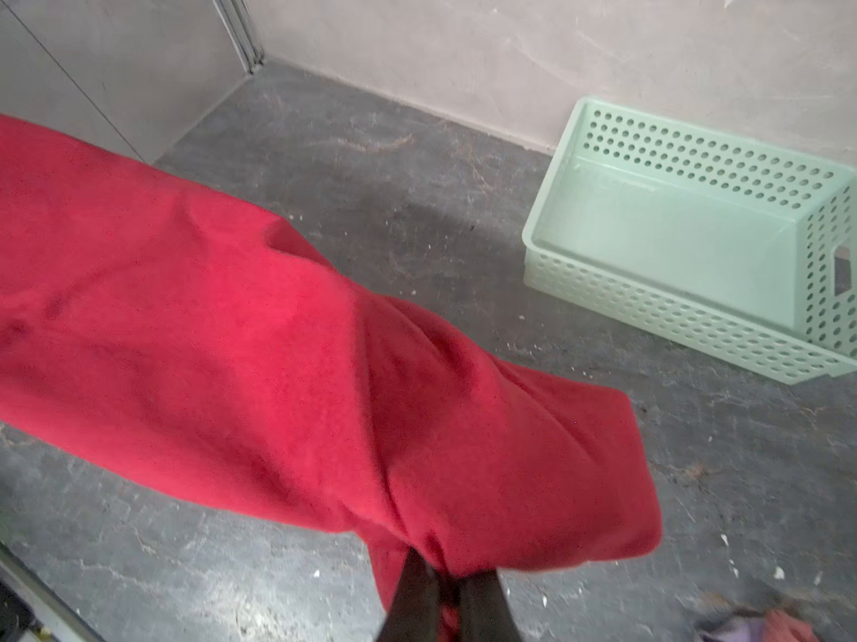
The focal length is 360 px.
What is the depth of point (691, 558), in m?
0.331
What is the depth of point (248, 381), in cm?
13.6
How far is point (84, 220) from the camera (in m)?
0.185
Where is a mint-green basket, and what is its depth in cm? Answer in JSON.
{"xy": [686, 228], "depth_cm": 48.0}
